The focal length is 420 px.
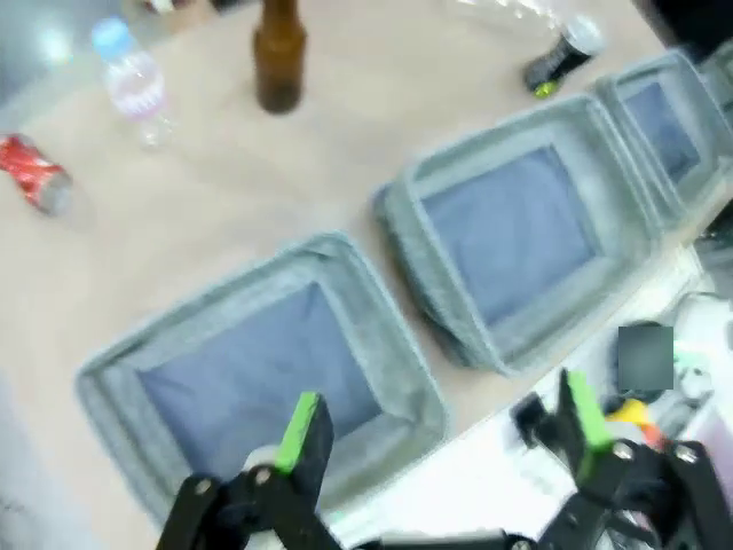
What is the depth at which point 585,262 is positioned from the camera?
1.559 ft

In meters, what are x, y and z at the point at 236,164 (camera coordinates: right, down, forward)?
(-0.139, -0.124, 0.417)

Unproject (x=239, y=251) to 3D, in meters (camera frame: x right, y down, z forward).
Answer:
(-0.129, -0.030, 0.409)

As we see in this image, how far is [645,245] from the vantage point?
0.432 m

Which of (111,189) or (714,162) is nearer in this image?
(111,189)

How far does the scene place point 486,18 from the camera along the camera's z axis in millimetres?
495

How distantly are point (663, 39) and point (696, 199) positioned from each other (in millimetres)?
412

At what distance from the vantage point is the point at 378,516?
0.537m

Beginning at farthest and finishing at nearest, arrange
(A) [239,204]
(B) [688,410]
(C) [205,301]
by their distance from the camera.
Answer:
(B) [688,410] → (A) [239,204] → (C) [205,301]

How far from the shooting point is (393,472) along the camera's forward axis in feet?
1.127

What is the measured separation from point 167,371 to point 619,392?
69.6 cm

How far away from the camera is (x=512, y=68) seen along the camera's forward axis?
49.3cm

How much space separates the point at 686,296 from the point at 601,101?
49.3 cm

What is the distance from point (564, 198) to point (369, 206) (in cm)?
25.1

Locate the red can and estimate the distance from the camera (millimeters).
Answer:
(31,172), 336 millimeters

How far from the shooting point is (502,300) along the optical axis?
0.446 metres

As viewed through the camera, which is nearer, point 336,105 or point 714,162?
point 336,105

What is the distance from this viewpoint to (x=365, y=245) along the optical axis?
43.4 cm
